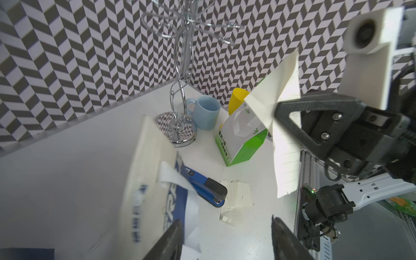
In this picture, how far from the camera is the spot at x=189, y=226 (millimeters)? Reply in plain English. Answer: The spot at x=189, y=226 is at a depth of 220mm.
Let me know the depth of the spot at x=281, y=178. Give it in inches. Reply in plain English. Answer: From where the picture was taken, the spot at x=281, y=178 is about 6.8in away.
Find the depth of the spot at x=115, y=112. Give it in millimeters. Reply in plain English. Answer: The spot at x=115, y=112 is at a depth of 500mm.
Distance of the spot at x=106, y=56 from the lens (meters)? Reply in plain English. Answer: From where the picture was taken, the spot at x=106, y=56 is about 0.423m away.
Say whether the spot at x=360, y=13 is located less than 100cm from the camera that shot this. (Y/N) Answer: Y
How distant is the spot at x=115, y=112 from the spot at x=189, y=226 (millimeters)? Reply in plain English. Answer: Taking depth into account, the spot at x=189, y=226 and the spot at x=115, y=112 are 472mm apart.
